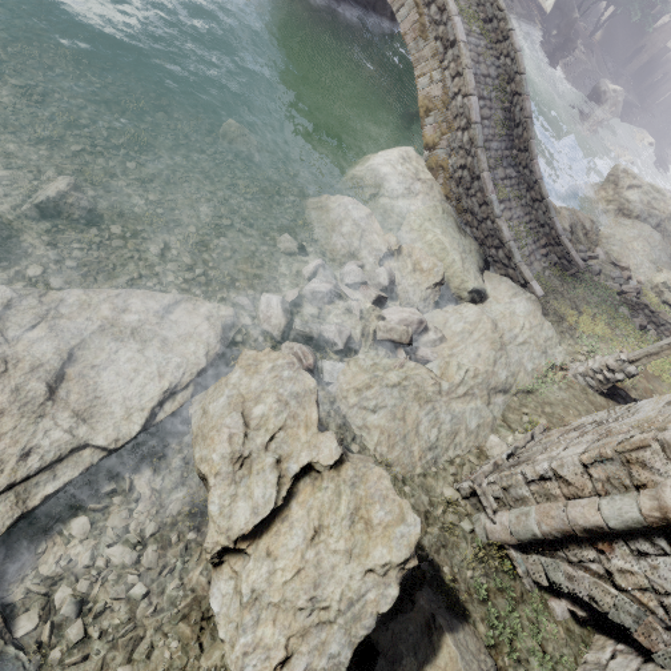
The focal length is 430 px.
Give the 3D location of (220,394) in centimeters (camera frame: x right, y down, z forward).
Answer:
(-152, 78, 593)

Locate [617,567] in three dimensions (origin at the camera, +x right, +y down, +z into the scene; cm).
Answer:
(376, 308, 552)

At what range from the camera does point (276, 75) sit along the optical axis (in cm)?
1391

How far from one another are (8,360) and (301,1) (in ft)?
53.6

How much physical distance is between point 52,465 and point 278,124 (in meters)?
10.9

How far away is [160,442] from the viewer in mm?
6293

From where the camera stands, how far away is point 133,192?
8947mm

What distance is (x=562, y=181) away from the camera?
26318mm

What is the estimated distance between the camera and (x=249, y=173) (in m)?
10.9

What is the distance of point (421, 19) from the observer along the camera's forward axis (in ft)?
39.1

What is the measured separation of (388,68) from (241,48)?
26.0 ft

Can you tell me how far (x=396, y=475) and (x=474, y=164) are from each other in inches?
374

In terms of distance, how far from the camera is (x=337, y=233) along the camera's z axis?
10.5 metres

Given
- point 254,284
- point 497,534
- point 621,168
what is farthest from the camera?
point 621,168

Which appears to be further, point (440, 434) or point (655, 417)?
point (440, 434)

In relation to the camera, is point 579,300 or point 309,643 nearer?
point 309,643

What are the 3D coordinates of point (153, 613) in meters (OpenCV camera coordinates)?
(-2.00, 3.09, 5.11)

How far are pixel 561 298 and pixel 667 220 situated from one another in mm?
17208

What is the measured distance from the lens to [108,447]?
5.69 metres

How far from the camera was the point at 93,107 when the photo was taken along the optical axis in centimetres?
972

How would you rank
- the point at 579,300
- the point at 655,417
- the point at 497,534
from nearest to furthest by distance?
the point at 655,417 < the point at 497,534 < the point at 579,300

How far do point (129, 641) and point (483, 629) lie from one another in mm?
4514

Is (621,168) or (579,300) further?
(621,168)
